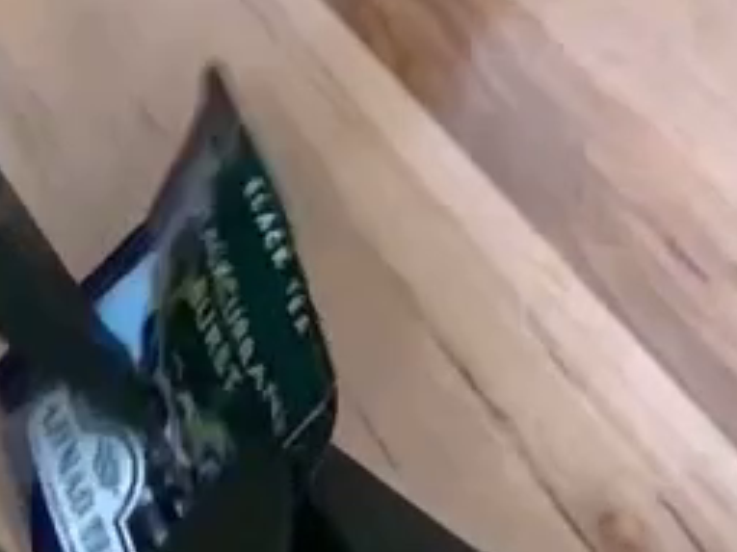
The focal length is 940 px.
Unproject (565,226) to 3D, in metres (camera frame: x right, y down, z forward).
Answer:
(0.030, -0.008, 0.154)

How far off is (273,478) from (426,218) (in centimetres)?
8.3

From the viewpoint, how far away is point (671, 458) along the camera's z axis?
0.464 ft

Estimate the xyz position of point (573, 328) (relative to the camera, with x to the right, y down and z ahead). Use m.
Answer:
(0.031, 0.008, 0.151)

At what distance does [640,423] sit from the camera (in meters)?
0.14

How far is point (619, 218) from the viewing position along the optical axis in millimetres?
151

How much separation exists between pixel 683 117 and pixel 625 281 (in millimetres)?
26

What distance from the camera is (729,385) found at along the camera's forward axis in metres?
0.14

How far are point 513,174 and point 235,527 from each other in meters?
0.10

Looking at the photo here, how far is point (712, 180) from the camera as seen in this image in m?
0.15

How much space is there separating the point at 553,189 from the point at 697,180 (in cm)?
2.1

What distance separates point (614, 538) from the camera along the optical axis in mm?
143

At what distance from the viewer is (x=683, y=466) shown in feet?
0.46

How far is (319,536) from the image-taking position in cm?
8.3

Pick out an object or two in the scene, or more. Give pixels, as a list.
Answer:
- dark blue sachet [195, 339]
